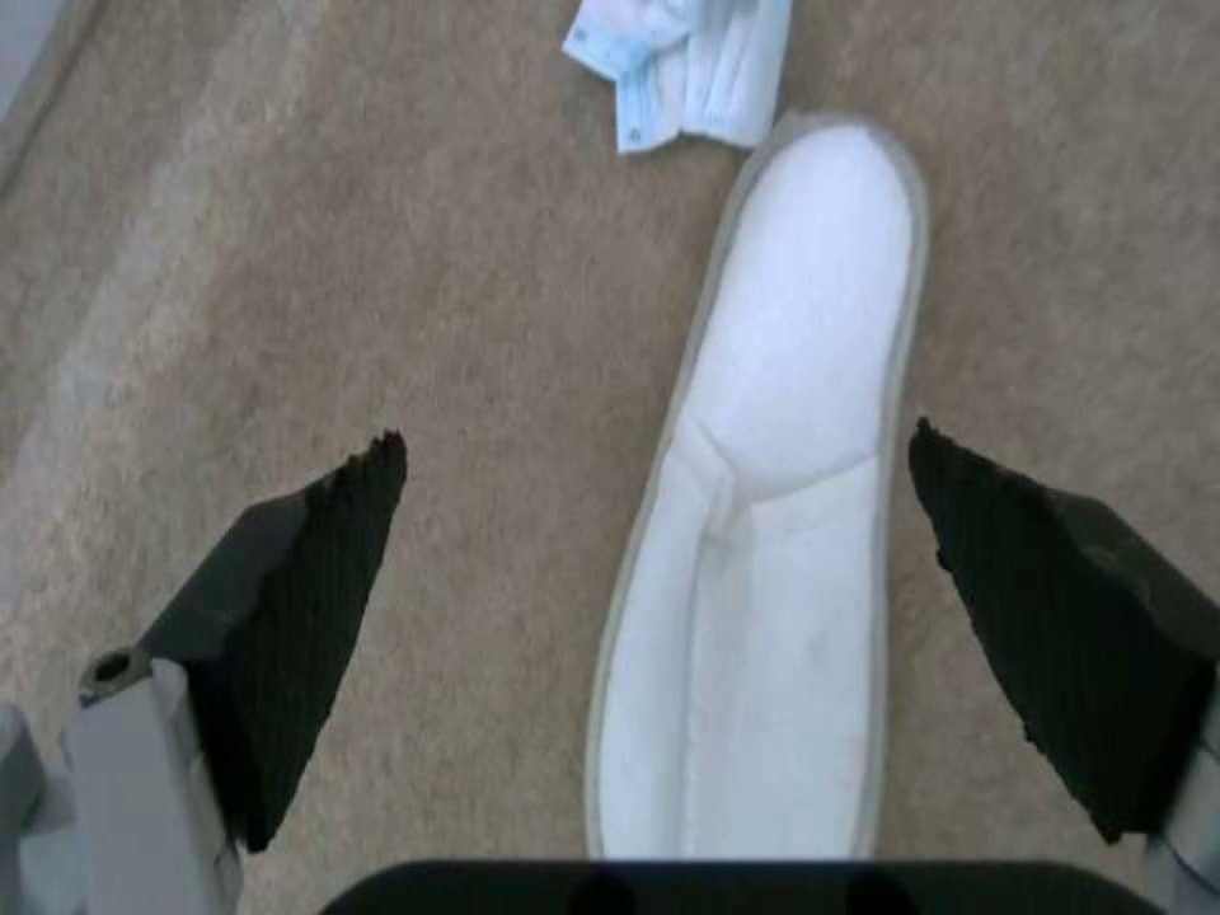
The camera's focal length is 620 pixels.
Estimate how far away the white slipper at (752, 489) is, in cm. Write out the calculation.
Actual span ≈ 9.8 cm
Opposite edges: (648, 480), (888, 501)
Apparent span = sqrt((888 - 648)^2 + (501 - 480)^2) = 241 px
Distance from the camera = focal length * actual span / apparent span = 620 * 9.8 / 241 = 25.2 cm
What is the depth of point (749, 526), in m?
0.246
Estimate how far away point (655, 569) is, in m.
0.254
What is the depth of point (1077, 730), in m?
0.085
